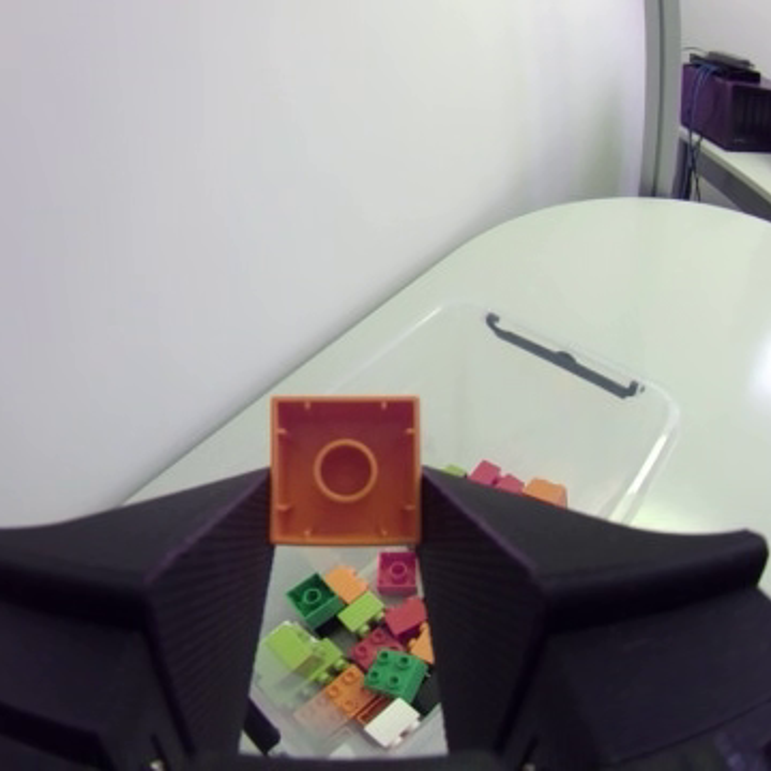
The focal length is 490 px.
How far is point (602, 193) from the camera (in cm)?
118.1
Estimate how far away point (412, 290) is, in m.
0.674
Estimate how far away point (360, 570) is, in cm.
37.4
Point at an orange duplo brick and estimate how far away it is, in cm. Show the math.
Location: (348, 437)
Opposite edges: (345, 397), (345, 545)
Apparent size = 545 - 397 = 148 px
True size ≈ 3.3 cm
Depth = focal length * true size / apparent size = 490 * 3.3 / 148 = 10.9 cm
